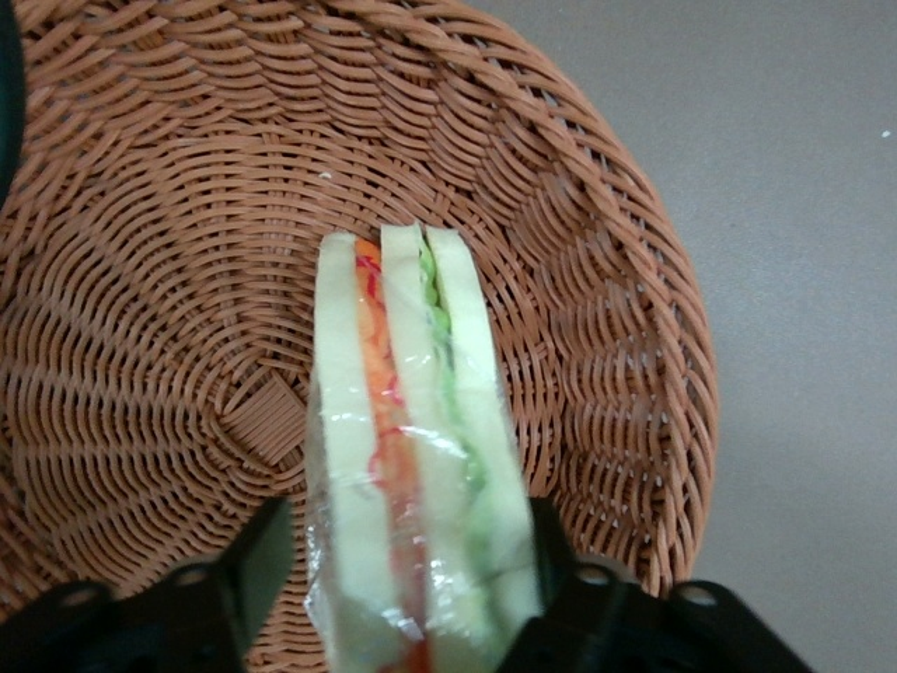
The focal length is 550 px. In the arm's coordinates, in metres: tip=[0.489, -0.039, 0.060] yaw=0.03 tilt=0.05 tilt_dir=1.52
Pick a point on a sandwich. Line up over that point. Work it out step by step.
Sandwich: pixel (414, 463)
Going straight down, the gripper lands at: (412, 517)
Gap right in the image ≈ 0.003 m
Gap up in the image ≈ 0.028 m
Image right, in the arm's axes = (cos(yaw), sin(yaw)) = (cos(0.03), sin(0.03)) = (1.000, 0.030)
Image up, in the arm's axes = (-sin(yaw), cos(yaw)) = (-0.030, 1.000)
Move = gap right × image right + gap up × image up = 0.003 × (1.000, 0.030) + 0.028 × (-0.030, 1.000) = (0.002, 0.028) m
New position = tip + move = (0.489, -0.039) + (0.002, 0.028) = (0.491, -0.011) m
Distance to move = √(0.002² + 0.028²) = 0.028 m
Lined up to begin with (within 0.02 m)? 0.028 ≥ 0.02, so no
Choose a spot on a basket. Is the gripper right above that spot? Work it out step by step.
Basket: pixel (170, 251)
Going straight down, the gripper lands at: (412, 517)
Gap right in the image ≈ -0.090 m
Gap up in the image ≈ 0.083 m
Image right, in the arm's axes = (cos(yaw), sin(yaw)) = (cos(0.03), sin(0.03)) = (1.000, 0.030)
Image up, in the arm's axes = (-sin(yaw), cos(yaw)) = (-0.030, 1.000)
Move = gap right × image right + gap up × image up = -0.090 × (1.000, 0.030) + 0.083 × (-0.030, 1.000) = (-0.092, 0.080) m
New position = tip + move = (0.489, -0.039) + (-0.092, 0.080) = (0.397, 0.041) m
Distance to move = √((-0.092)² + 0.080²) = 0.122 m
Lined up (within 0.02 m)? 0.122 ≥ 0.02, so no
